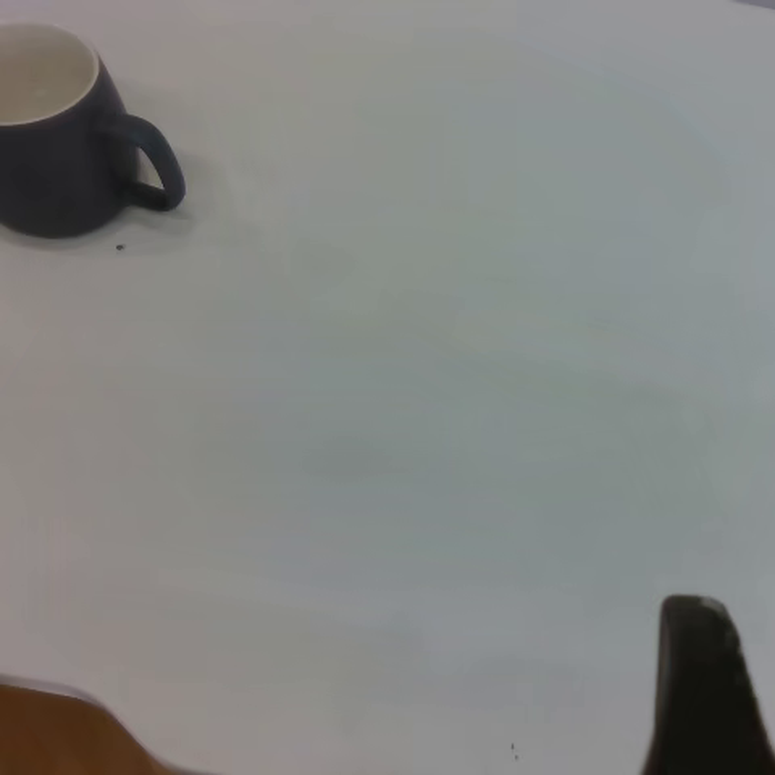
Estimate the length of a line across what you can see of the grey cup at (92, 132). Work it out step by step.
True size ≈ 10.0 cm
Opposite edges: (92, 49), (92, 231)
Size in the image = 231 - 49 = 182 px
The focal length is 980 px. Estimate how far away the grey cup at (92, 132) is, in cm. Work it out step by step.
Depth = focal length · true size / size in the image = 980 · 10.0 / 182 = 53.8 cm
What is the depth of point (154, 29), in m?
0.661
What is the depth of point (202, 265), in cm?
56.9
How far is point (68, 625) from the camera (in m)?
0.458
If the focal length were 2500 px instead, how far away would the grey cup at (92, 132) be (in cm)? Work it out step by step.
Depth = focal length · true size / size in the image = 2500 · 10.0 / 182 = 137.4 cm
